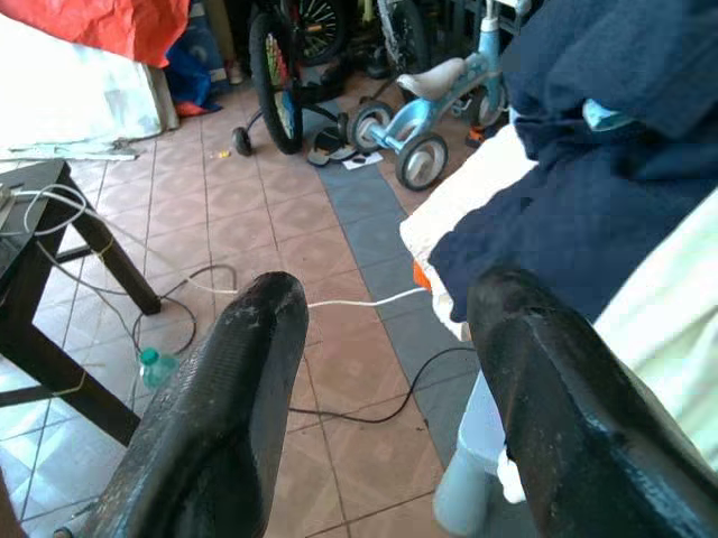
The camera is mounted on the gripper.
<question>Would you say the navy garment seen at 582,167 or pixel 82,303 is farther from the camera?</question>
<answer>pixel 82,303</answer>
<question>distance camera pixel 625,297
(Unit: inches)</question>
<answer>7.7 in</answer>
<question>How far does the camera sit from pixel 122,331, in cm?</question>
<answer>115.9 cm</answer>
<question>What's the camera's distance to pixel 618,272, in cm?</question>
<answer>20.1 cm</answer>
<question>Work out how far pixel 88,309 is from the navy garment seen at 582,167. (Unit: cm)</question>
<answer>131.9 cm</answer>
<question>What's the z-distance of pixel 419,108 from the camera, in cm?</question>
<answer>143.1 cm</answer>
